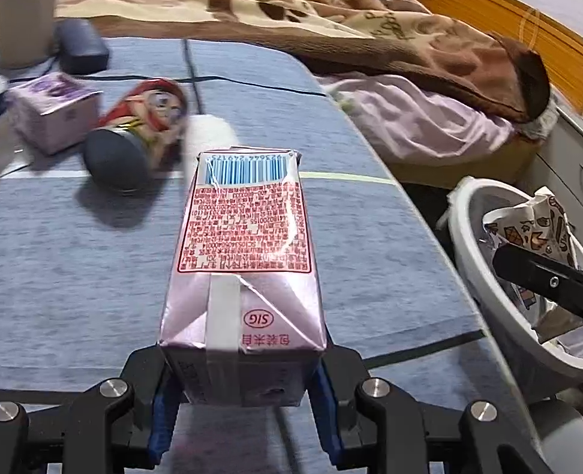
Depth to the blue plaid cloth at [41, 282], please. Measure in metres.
Approximately 0.160 m

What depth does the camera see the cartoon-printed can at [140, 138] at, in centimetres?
Approximately 19.5 cm

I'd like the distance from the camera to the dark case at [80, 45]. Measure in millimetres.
Approximately 315 mm

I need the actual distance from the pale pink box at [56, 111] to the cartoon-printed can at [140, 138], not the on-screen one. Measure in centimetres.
Approximately 7.6 cm

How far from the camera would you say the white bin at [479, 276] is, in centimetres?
Approximately 26.2 cm

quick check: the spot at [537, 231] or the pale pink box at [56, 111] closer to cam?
The spot at [537, 231]

